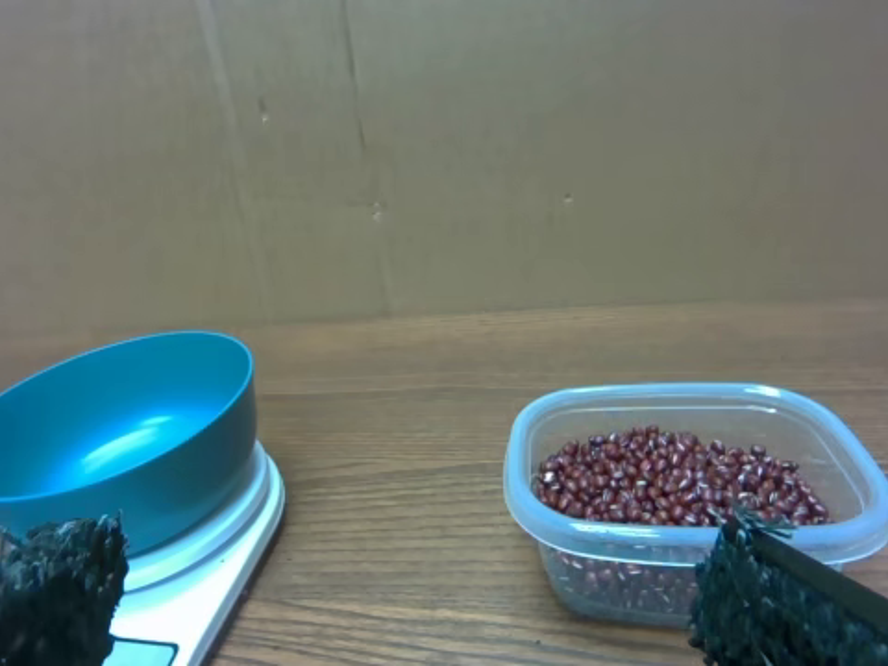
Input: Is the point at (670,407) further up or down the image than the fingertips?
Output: up
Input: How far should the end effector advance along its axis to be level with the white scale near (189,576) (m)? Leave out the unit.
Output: 0.161
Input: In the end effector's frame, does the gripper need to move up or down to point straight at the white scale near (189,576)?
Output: down
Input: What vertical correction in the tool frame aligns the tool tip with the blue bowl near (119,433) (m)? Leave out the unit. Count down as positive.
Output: 0.163
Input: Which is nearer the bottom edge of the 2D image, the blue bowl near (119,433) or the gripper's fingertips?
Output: the gripper's fingertips
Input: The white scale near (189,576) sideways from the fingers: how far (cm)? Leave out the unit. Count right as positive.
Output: -12.4
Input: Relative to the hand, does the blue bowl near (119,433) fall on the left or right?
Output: left
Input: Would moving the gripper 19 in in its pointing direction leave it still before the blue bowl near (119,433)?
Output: no
